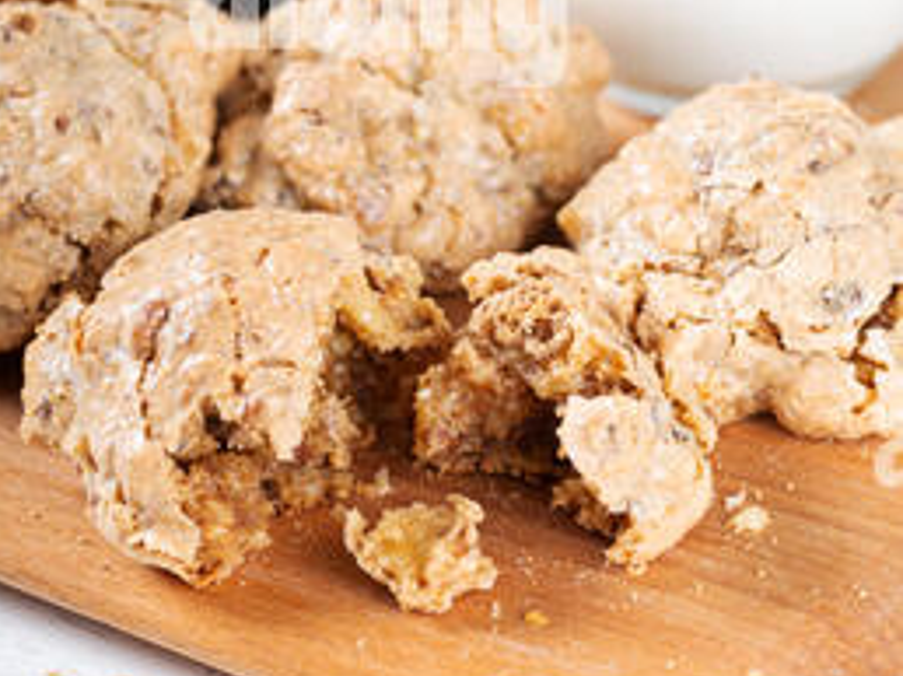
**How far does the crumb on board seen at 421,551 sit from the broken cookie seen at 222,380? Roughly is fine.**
4 cm

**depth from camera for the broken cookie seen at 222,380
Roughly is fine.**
50 cm

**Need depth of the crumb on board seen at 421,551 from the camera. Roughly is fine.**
50 cm

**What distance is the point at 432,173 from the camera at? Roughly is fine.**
55 cm

